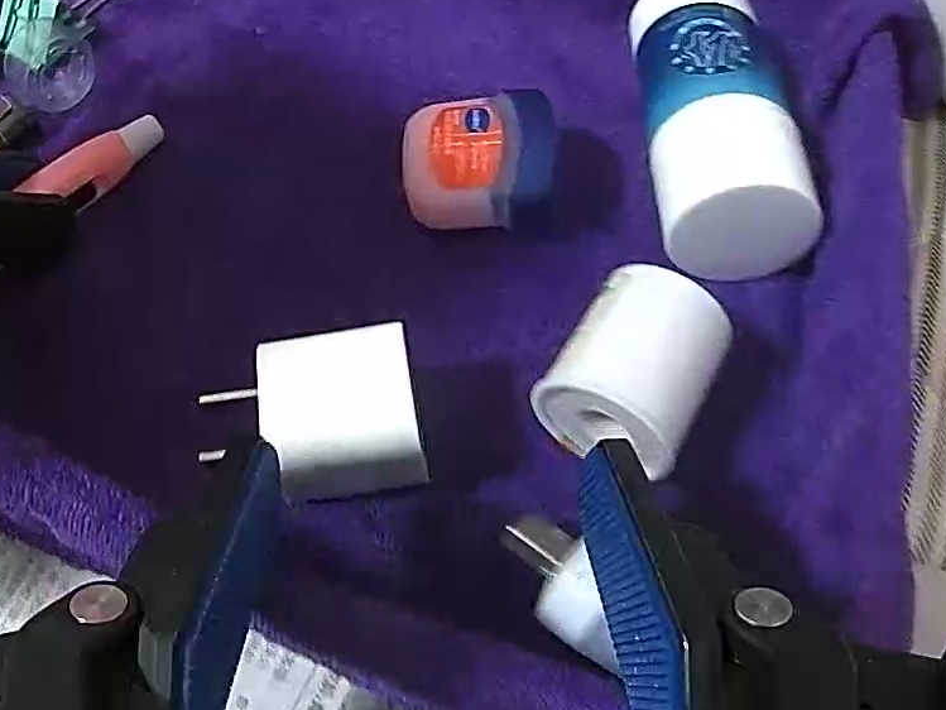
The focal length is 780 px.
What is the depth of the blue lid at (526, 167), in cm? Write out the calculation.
Physical span ≈ 3.4 cm
Opposite edges: (526, 90), (526, 230)
Apparent span = 230 - 90 = 140 px
Distance = focal length * physical span / apparent span = 780 * 3.4 / 140 = 18.9 cm
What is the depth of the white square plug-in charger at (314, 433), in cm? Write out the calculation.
Physical span ≈ 3.0 cm
Opposite edges: (298, 339), (325, 497)
Apparent span = sqrt((325 - 298)^2 + (497 - 339)^2) = 160 px
Distance = focal length * physical span / apparent span = 780 * 3.0 / 160 = 14.6 cm
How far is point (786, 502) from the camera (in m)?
0.13
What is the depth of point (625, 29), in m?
0.22
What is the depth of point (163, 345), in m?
0.17
